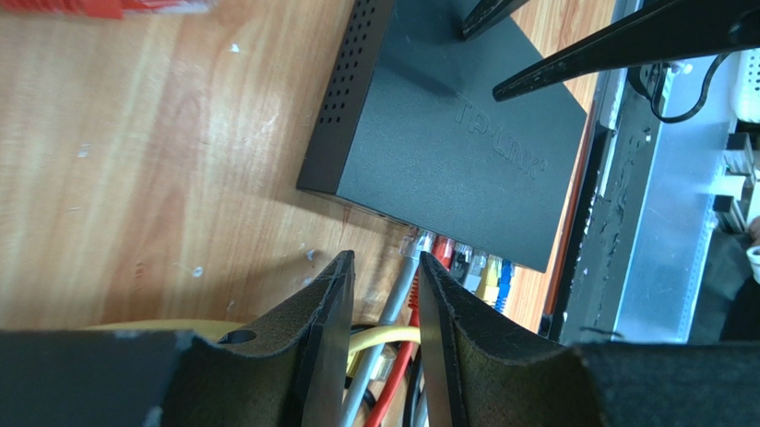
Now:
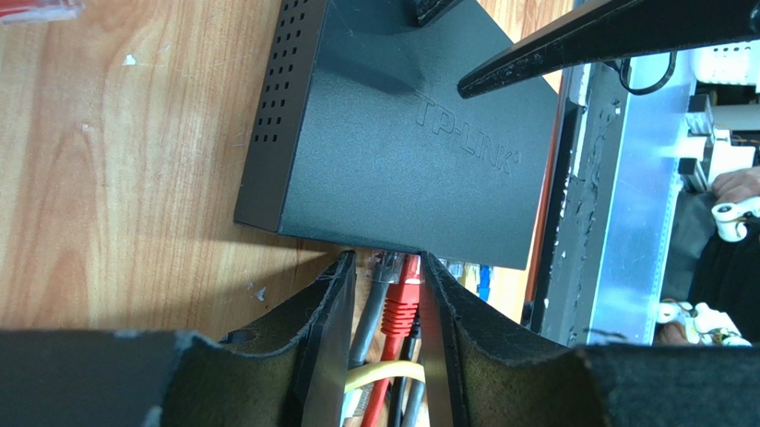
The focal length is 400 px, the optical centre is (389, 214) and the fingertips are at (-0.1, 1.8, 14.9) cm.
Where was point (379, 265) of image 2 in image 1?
[412, 243]
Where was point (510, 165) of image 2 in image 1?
[536, 171]
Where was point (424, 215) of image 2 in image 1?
[456, 204]
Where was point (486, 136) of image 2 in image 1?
[515, 141]
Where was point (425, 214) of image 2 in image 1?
[457, 203]
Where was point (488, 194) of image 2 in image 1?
[514, 194]
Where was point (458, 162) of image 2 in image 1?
[489, 161]
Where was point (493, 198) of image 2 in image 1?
[519, 199]
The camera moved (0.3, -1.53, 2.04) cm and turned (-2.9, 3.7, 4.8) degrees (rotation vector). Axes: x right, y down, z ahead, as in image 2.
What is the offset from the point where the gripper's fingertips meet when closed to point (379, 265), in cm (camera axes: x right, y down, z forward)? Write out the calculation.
Same point in image 1: (412, 243)
Lens distortion: small
Corrected for the turn = (412, 243) rotated by (2.9, -3.7, -4.8) degrees = (388, 222)
Shift in y = 222 - 265 = -43 px
Pixels from centre = 222 - 214 = 8 px
Depth = (focal length * move down - pixels from centre * move ahead) / shift = (400 * (-1.53) - 8 * 2.04) / (-43) = (-612 - 16.32) / (-43) = -628.32 / (-43) = 14.6 cm
Right of the camera = (x - centre x) * depth / focal length = (379 - 389) * 14.6 / 400 = -0.4 cm
Down from the camera = (y - centre y) * depth / focal length = (265 - 214) * 14.6 / 400 = 1.9 cm
Offset = (right, down, depth) - fingertips = (-0.4, 1.9, 14.6) - (-0.1, 1.8, 14.9) = (-0.3, 0.1, -0.3) cm
Between the fingers? yes
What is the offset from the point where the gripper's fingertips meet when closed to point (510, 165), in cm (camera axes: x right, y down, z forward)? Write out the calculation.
Same point in image 1: (536, 171)
Lens distortion: small
Corrected for the turn = (536, 171) rotated by (2.9, -3.7, -4.8) degrees = (503, 141)
Shift in y = 141 - 165 = -24 px
Pixels from centre = 141 - 214 = -73 px
Depth = (focal length * move down - pixels from centre * move ahead) / shift = (400 * (-1.53) - (-73) * 2.04) / (-24) = (-612 - (-148.92)) / (-24) = -463.08 / (-24) = 19.3 cm
Right of the camera = (x - centre x) * depth / focal length = (510 - 389) * 19.3 / 400 = 5.8 cm
Down from the camera = (y - centre y) * depth / focal length = (165 - 214) * 19.3 / 400 = -2.4 cm
Offset = (right, down, depth) - fingertips = (5.8, -2.4, 19.3) - (-0.1, 1.8, 14.9) = (5.9, -4.2, 4.4) cm
Between the fingers? no
